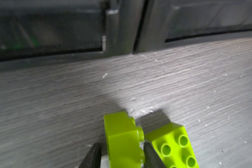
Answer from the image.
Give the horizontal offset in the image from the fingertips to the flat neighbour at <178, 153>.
Should be 4.6 cm right.
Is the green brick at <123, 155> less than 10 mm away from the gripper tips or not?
nope
